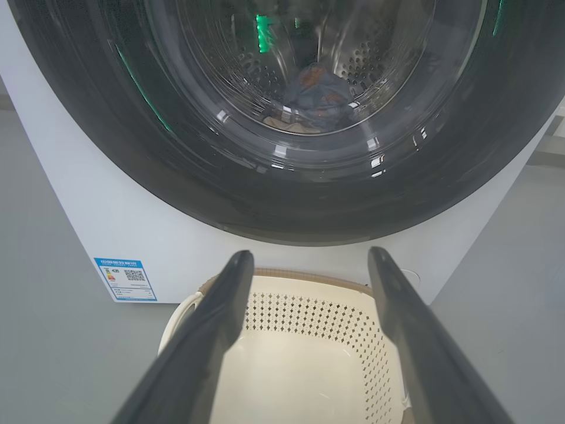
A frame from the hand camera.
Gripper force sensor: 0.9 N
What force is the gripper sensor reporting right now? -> The gripper force sensor reads 0.9 N.
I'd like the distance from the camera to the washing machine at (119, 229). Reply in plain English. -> Roughly 0.389 m.
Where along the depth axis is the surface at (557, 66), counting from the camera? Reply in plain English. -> It's about 0.202 m away.
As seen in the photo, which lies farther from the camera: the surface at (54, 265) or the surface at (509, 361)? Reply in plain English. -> I'd go with the surface at (54, 265).
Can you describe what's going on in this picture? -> A white front-loading washing machine with a large dark round door stands on a grey floor, and some fabric is visible inside its drum. An empty cream-coloured basket sits in front of it. Two dark gripper fingers reach in from the bottom of the view.
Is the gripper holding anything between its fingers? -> No, nothing.
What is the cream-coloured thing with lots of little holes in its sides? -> It is a plastic laundry basket.
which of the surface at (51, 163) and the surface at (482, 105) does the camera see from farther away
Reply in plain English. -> The surface at (51, 163) lies farther out.
